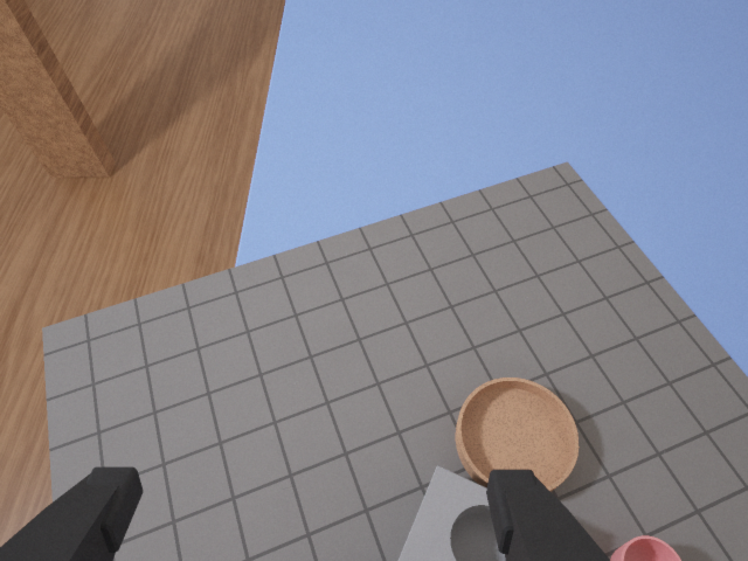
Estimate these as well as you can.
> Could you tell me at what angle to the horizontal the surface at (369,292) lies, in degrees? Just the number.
0
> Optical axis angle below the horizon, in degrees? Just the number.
56
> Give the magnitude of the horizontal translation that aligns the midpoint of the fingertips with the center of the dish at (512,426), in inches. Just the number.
4.8
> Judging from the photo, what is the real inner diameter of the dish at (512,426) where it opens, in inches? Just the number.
2.6
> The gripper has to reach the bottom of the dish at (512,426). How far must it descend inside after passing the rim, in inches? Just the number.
0.4
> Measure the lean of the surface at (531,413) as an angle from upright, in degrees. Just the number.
90
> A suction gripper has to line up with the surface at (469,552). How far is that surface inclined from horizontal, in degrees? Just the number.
0
